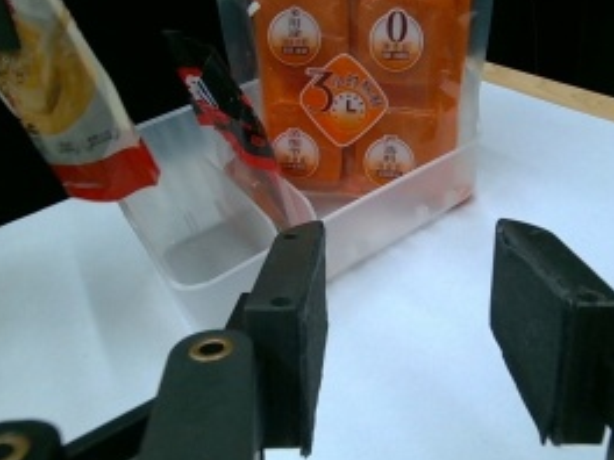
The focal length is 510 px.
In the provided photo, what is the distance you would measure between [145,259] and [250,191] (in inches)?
4.75

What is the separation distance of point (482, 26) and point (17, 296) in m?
0.373

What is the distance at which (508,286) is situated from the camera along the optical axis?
9.1 centimetres

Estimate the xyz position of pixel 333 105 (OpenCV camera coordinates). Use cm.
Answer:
(1.9, -8.5, 34.4)

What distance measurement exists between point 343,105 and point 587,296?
0.952 feet

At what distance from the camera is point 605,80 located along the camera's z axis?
1.433 metres

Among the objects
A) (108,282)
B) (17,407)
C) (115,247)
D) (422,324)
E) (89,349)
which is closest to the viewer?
(422,324)

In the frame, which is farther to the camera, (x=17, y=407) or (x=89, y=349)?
(x=89, y=349)

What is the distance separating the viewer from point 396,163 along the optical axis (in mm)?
346

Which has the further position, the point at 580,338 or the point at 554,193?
the point at 554,193

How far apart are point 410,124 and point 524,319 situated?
268 millimetres

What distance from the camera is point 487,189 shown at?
1.192 feet

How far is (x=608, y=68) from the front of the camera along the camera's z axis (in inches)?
55.44

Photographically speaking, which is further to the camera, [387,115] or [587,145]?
[587,145]

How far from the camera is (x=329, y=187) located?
36.6cm

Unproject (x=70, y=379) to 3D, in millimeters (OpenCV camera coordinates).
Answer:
(-135, 87, 310)

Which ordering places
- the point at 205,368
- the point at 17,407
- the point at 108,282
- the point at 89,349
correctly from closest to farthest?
the point at 205,368, the point at 17,407, the point at 89,349, the point at 108,282

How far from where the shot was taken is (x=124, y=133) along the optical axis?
241 millimetres

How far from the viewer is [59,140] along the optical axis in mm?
238

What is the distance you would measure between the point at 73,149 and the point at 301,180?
163mm

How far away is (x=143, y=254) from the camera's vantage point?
397mm

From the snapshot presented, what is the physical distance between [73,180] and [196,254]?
141mm

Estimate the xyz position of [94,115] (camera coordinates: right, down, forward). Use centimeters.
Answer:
(-9.2, -5.1, 23.3)
